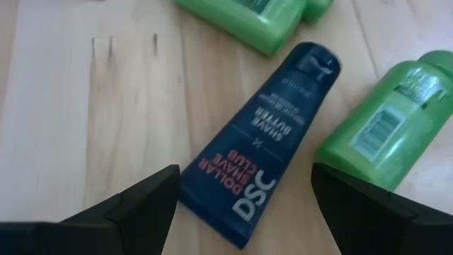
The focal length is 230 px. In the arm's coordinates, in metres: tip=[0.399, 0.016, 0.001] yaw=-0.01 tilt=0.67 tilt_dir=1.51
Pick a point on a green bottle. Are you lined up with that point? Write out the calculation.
Green bottle: at (383, 121)
Spot straight below the gripper: (249, 169)
Gap right in the picture: about 0.067 m
Gap up in the picture: about 0.023 m
Picture right, in the arm's axes = (cos(yaw), sin(yaw)) = (cos(-0.01), sin(-0.01)) = (1.000, -0.010)
Picture up, in the arm's axes = (-sin(yaw), cos(yaw)) = (0.010, 1.000)
Move = gap right * picture right + gap up * picture up = 0.067 * (1.000, -0.010) + 0.023 * (0.010, 1.000) = (0.067, 0.022) m
New position = tip + move = (0.399, 0.016) + (0.067, 0.022) = (0.466, 0.038) m
Length of the move = sqrt(0.067^2 + 0.022^2) = 0.071 m
Lined up (within 0.02 m)? 0.071 >= 0.02, so no
